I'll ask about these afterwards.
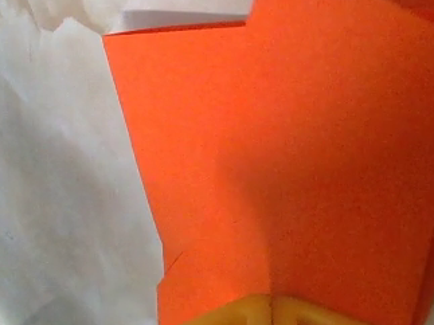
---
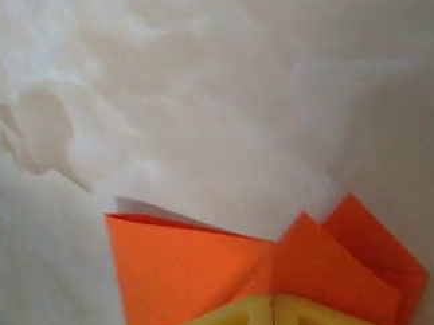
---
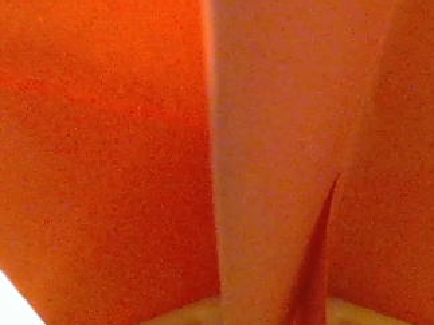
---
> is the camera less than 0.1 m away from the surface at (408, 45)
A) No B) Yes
B) Yes
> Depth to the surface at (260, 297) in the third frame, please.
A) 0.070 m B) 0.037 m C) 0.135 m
A) 0.070 m
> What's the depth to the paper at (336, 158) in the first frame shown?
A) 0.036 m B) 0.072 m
B) 0.072 m
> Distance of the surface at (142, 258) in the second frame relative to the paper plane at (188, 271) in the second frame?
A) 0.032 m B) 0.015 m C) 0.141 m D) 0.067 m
B) 0.015 m
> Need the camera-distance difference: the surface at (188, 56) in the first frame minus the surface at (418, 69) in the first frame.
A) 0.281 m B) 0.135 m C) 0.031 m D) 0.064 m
C) 0.031 m
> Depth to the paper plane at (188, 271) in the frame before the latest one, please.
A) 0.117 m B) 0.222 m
A) 0.117 m
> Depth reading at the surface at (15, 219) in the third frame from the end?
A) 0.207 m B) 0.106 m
A) 0.207 m
